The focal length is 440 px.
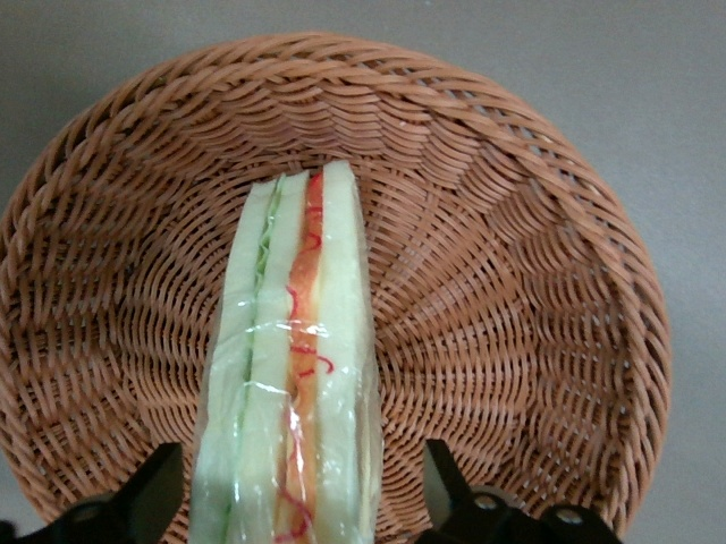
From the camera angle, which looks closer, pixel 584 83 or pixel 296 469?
pixel 296 469

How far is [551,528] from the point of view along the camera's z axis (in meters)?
0.10

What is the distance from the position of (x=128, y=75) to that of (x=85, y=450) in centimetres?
18.8

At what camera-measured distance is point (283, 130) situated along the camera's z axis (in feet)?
0.60

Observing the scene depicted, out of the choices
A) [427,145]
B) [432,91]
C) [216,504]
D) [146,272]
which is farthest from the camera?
[146,272]

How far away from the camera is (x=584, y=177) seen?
0.15 meters

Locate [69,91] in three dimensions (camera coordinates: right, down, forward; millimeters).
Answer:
(-143, -90, 211)

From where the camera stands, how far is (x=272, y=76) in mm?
155

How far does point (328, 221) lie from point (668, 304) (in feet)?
0.58

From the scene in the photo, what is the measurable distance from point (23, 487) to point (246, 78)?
216mm

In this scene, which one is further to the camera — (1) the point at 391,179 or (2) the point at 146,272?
(2) the point at 146,272

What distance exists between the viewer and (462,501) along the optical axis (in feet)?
0.35

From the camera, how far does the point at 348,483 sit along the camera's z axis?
0.422 ft

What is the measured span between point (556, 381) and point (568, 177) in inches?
4.02

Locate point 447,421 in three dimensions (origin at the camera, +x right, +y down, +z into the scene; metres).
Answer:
(0.042, 0.074, 0.227)

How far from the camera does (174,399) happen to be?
0.24m

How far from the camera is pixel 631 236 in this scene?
158 mm

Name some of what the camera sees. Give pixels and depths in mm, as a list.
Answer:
- basket (511, 295): 209 mm
